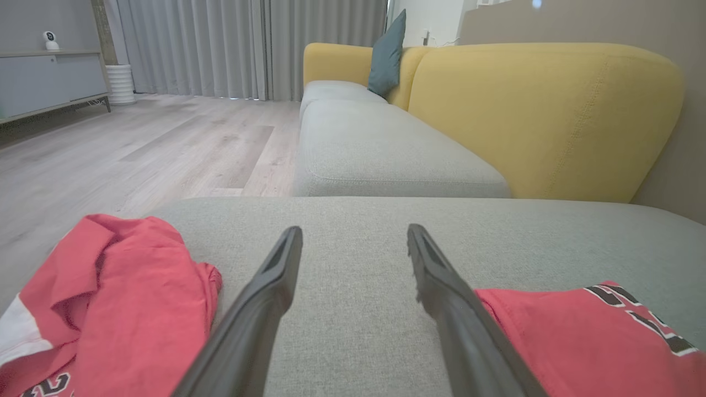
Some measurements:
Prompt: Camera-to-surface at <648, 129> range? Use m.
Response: 0.58 m.

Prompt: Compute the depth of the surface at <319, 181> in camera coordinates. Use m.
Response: 0.62 m.

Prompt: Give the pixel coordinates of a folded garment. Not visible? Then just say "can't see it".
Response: <585, 336>

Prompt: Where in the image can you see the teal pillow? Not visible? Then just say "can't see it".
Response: <386, 54>

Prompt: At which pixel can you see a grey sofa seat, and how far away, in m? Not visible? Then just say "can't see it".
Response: <375, 155>, 0.70 m

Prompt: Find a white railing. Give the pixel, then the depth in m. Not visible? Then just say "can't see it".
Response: can't see it

